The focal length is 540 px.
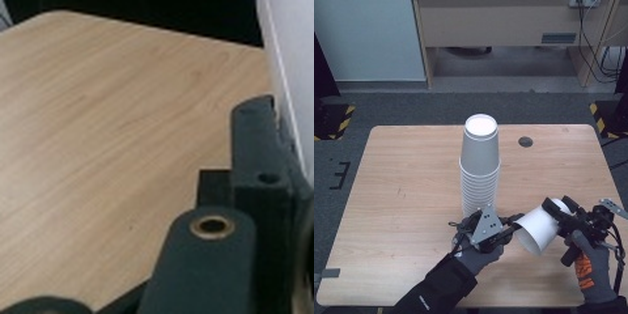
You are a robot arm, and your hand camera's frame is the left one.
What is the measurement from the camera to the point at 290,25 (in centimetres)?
12.0

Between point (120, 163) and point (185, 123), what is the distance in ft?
0.195

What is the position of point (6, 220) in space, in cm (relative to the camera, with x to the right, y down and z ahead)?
(-8.5, 3.6, 32.9)

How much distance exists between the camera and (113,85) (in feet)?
1.481

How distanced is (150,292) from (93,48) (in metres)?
0.472

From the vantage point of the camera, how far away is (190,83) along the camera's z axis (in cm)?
43.8

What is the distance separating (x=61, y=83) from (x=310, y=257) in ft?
1.321

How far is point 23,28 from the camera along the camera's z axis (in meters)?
0.580

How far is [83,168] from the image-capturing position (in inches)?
14.21

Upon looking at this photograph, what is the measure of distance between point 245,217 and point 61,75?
0.421 m

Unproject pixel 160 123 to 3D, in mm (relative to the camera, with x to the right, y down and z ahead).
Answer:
(4, -25, 394)

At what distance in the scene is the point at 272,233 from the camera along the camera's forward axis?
0.079m

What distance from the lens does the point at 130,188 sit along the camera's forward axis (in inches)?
13.30

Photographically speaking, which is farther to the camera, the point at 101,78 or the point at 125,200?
the point at 101,78

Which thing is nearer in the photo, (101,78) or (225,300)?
(225,300)

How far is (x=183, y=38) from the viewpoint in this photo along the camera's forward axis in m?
0.511

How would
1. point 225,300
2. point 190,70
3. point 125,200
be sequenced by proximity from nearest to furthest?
point 225,300, point 125,200, point 190,70

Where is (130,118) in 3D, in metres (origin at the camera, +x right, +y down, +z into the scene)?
(-0.018, -0.029, 0.403)

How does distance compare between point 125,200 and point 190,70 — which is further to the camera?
point 190,70

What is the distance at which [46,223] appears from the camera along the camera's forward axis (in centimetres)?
32.2

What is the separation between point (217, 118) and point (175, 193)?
8.5 cm

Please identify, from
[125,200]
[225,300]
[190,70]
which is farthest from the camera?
[190,70]
